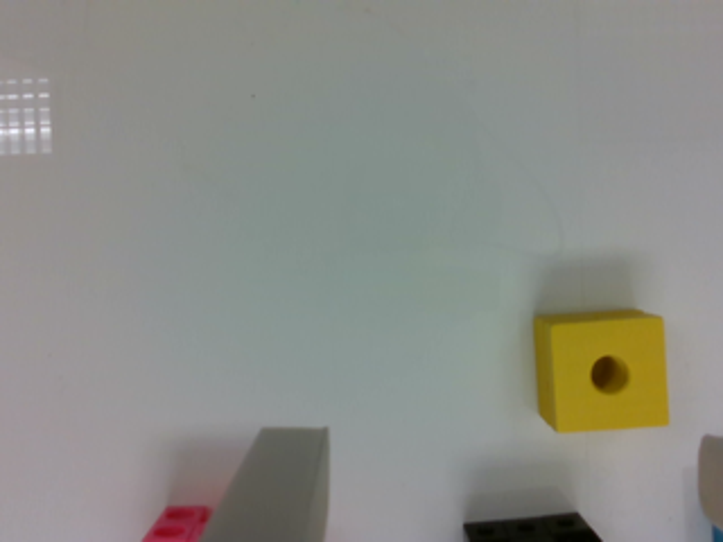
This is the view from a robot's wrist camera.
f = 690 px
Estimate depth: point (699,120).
Close to 331 mm.
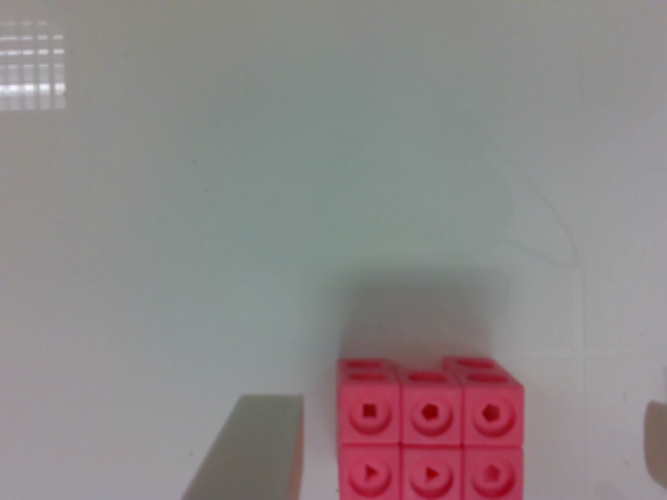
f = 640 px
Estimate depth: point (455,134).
Close to 239 mm.
